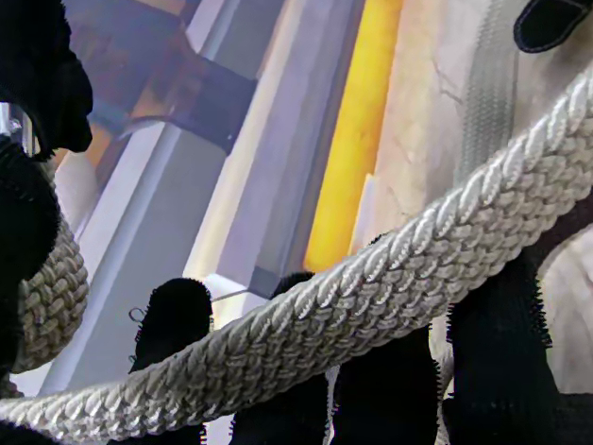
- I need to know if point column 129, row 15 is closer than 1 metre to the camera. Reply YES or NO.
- YES.
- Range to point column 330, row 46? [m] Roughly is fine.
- Around 0.71 metres.
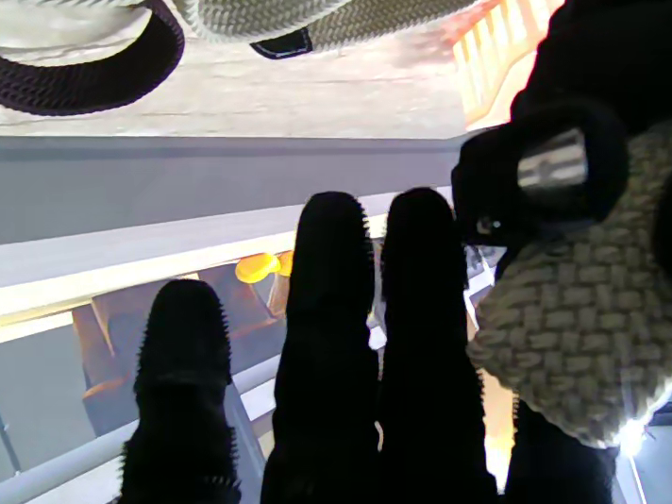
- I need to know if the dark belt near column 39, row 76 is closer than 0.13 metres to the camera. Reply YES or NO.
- NO.
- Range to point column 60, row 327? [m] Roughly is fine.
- Around 0.41 metres.
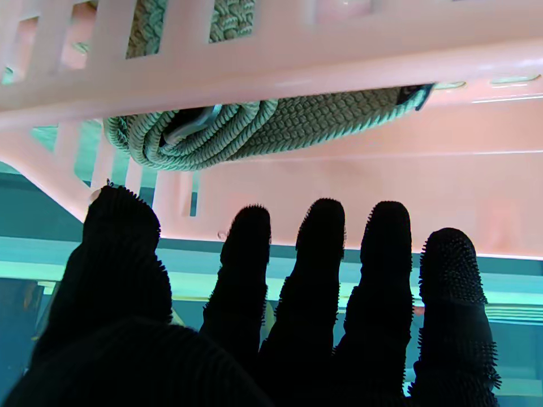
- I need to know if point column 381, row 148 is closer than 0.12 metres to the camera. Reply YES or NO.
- NO.
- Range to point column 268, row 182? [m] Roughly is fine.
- Around 0.20 metres.
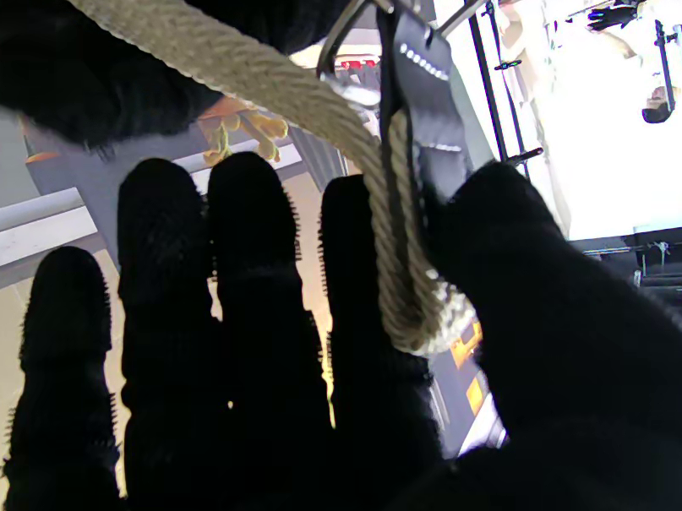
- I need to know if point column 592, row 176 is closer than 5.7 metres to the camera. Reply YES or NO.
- YES.
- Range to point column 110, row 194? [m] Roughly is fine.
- Around 0.41 metres.
